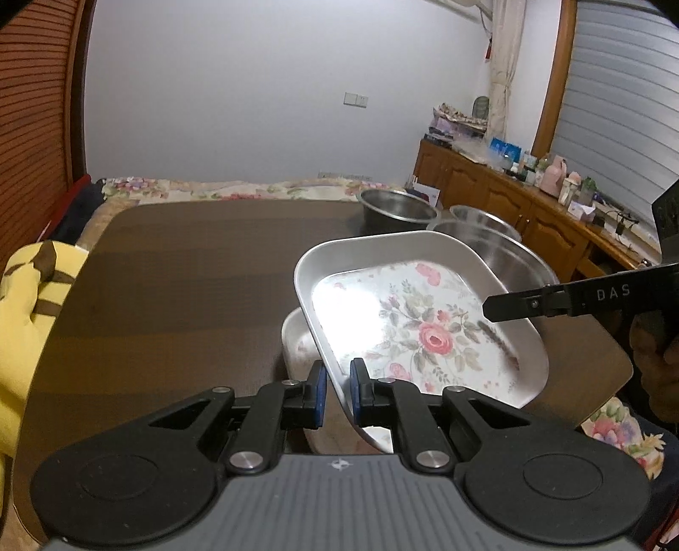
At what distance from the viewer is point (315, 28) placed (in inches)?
56.81

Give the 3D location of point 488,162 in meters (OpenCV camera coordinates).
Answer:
(0.870, -0.789, 1.627)

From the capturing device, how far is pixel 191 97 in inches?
58.94

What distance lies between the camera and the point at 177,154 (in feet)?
5.554

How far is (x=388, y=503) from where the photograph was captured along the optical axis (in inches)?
1.90

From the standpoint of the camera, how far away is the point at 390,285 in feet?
0.701

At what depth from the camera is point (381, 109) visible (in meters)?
1.916

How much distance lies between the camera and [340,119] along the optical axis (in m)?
1.896

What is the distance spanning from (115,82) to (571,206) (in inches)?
104.60

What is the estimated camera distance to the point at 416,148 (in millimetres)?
2163

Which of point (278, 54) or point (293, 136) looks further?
point (293, 136)

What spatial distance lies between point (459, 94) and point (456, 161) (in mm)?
711

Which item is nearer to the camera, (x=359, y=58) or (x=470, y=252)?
(x=470, y=252)

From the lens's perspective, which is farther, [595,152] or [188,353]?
[595,152]

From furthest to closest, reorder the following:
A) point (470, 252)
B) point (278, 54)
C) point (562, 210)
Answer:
point (278, 54) → point (562, 210) → point (470, 252)

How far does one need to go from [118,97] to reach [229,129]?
823mm

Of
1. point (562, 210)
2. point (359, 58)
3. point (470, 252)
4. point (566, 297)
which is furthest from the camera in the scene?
point (359, 58)

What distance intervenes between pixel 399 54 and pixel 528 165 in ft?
3.745

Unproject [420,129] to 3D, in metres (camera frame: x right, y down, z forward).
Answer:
(0.579, -1.234, 2.075)

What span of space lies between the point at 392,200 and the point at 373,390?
0.423 m

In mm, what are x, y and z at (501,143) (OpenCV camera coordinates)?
(1050, -1006, 1724)

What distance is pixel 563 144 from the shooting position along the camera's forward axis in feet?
4.739

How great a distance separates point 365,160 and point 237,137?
0.917 m
